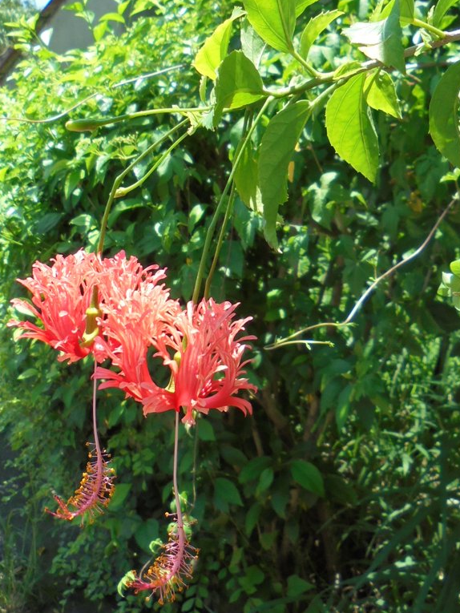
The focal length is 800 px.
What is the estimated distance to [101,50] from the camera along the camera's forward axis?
2612 millimetres

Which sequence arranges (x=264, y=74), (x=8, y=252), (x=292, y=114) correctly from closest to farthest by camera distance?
(x=292, y=114) < (x=264, y=74) < (x=8, y=252)

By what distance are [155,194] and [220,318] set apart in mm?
1755

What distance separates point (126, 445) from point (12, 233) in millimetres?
839

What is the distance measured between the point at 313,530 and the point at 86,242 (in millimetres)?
1315

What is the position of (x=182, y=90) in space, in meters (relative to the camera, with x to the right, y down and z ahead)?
(-0.14, -0.64, 2.36)

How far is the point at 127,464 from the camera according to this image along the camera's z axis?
2.65m

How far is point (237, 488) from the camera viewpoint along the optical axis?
8.88 feet

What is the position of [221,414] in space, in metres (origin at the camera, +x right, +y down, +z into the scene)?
(-0.03, 0.33, 2.48)

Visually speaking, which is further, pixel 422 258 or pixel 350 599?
pixel 350 599

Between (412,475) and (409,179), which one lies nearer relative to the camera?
(409,179)

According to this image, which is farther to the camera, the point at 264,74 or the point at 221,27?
the point at 264,74

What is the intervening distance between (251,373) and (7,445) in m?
3.26

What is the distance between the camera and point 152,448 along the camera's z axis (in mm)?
2668

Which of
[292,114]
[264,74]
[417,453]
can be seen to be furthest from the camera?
[417,453]

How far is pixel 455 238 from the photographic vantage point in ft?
6.75

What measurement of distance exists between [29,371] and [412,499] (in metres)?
1.36

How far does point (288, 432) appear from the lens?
9.22 feet

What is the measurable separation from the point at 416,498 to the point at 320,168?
1.19 meters

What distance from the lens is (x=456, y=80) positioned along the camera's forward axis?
83 cm

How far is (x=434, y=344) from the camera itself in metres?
3.47

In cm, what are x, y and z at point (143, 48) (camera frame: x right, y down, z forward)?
(-28, -82, 250)

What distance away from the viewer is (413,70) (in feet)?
6.03
